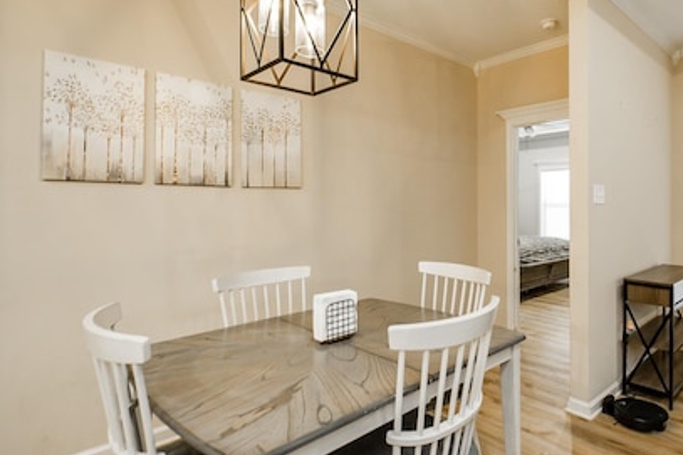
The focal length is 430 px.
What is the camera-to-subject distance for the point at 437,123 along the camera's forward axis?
3750 millimetres

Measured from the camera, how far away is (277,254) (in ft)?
9.40

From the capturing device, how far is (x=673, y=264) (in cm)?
333

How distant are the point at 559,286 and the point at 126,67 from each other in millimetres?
6044

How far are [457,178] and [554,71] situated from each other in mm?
1265

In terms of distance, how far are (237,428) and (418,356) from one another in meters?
0.61

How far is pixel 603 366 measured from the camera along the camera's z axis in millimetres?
2504

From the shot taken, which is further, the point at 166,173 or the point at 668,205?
the point at 668,205

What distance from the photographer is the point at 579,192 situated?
2356 millimetres

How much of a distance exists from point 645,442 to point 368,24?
3.26 metres

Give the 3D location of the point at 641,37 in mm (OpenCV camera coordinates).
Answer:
(2244, -1422, 2825)

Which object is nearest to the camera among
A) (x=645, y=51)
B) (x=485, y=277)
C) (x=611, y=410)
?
(x=485, y=277)

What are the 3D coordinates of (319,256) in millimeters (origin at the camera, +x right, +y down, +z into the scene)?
(-122, 194, 3050)

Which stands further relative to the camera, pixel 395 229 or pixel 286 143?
pixel 395 229

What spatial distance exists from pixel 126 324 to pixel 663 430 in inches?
116

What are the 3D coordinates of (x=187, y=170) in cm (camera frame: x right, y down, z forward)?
(-81, -32, 252)

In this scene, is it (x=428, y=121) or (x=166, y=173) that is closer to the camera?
(x=166, y=173)

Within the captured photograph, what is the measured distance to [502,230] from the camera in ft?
12.8

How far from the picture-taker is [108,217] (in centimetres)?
234

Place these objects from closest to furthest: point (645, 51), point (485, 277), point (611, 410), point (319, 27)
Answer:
point (319, 27) < point (485, 277) < point (611, 410) < point (645, 51)

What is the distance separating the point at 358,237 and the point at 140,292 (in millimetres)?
1445

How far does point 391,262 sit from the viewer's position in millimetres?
3459

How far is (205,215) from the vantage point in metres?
2.60
